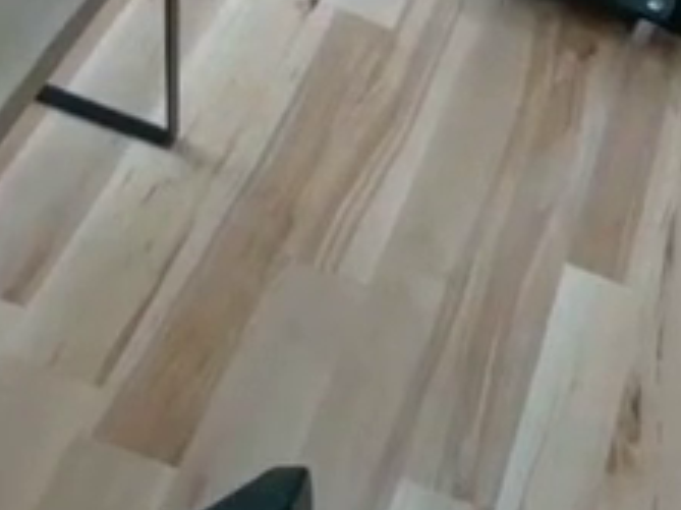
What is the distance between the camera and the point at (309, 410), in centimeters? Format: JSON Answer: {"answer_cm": 44.0}
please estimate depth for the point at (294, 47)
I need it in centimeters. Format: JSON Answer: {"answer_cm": 56.2}
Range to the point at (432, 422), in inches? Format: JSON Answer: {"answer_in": 17.5}
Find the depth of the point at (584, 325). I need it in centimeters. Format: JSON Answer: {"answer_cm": 48.4}
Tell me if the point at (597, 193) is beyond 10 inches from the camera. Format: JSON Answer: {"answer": true}
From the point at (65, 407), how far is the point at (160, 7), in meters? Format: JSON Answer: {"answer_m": 0.239}
